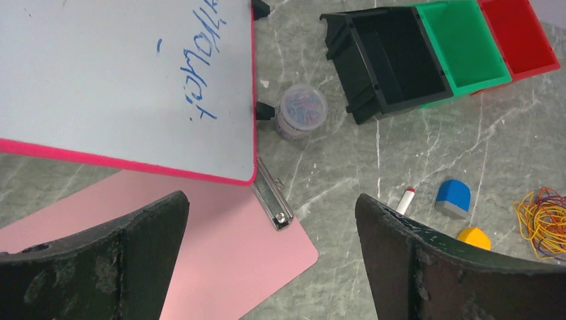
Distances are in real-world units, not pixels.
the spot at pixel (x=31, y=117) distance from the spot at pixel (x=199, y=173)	129 millimetres.
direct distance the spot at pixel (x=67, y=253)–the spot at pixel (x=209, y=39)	267 millimetres.
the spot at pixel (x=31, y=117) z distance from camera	139 millimetres.
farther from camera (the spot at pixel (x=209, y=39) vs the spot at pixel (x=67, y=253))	The spot at pixel (x=209, y=39).
